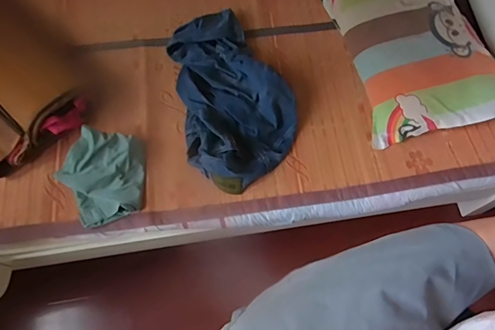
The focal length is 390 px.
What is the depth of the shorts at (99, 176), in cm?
100.8
